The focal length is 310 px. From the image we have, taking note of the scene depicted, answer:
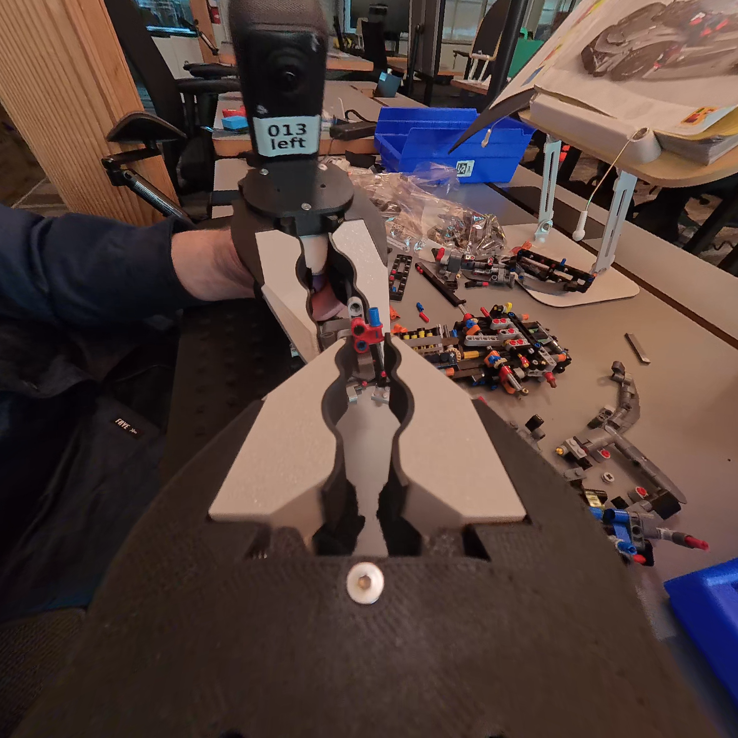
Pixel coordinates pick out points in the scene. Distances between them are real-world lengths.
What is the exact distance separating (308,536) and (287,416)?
0.103 ft

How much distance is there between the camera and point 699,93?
262mm

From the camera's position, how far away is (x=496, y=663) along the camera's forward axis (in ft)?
0.136

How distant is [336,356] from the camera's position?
0.117 m

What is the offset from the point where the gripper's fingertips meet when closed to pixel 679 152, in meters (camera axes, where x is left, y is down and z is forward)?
(-0.267, -0.172, 0.115)

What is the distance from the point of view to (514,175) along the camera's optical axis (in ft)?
2.482

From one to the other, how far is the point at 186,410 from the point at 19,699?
8.49 inches

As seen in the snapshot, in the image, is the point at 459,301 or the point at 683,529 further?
the point at 459,301

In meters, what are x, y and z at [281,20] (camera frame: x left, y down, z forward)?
(0.039, -0.154, 0.137)

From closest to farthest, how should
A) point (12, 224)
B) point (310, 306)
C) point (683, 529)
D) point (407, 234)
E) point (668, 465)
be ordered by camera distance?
point (310, 306) → point (683, 529) → point (668, 465) → point (12, 224) → point (407, 234)

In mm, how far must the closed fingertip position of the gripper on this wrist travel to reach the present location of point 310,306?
47

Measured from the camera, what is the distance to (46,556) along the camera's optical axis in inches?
11.17

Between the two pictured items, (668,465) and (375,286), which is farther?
(668,465)

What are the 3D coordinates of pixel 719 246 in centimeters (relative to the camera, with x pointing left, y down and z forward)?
(-191.1, -66.9, 168.7)

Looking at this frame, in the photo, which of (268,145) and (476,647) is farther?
(268,145)

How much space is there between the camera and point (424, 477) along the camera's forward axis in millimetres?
71

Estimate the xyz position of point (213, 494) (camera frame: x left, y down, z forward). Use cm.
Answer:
(3.4, 2.7, 6.7)

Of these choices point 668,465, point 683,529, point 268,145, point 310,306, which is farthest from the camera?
point 668,465

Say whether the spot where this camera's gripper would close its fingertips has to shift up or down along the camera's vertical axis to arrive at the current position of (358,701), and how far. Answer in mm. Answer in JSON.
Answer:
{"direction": "down", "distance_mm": 56}

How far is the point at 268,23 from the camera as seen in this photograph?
5.35 inches

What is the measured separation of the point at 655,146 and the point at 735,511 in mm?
310

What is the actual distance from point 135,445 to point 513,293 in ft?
1.592

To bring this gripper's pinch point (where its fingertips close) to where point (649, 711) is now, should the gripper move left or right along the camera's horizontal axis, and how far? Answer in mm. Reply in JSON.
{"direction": "right", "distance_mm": 34}

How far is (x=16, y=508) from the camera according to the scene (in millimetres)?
271

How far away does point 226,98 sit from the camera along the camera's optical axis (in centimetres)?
108.2

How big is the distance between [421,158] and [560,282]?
0.406m

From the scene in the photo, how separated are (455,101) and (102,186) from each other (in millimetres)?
3816
